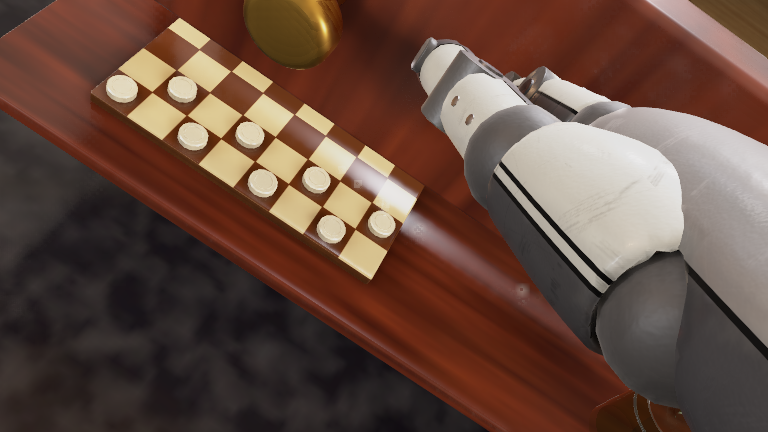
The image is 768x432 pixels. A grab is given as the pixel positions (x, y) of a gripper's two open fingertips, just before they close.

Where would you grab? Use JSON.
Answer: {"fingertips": [[238, 174], [284, 195]]}

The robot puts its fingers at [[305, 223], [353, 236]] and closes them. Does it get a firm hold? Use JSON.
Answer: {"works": true}

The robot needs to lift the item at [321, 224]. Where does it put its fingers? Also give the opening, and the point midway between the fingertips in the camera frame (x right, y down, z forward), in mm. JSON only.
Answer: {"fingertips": [[309, 216], [350, 245]], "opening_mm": 49, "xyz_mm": [-53, 15, 651]}

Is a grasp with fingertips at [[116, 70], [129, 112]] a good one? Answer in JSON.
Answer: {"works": true}

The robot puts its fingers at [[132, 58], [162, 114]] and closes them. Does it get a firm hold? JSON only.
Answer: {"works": false, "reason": "misses"}

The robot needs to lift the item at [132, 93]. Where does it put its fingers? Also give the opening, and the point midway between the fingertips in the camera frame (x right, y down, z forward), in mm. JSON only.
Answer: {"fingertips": [[93, 86], [149, 96]], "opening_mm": 49, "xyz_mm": [-250, -119, 634]}

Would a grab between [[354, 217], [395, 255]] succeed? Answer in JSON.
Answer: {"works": false, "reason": "slips"}

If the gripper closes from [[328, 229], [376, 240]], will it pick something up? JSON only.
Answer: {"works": false, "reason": "slips"}

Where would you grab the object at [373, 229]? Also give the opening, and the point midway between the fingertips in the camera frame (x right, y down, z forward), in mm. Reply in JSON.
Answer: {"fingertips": [[361, 210], [398, 241]], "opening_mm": 50, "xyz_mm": [-4, 11, 678]}

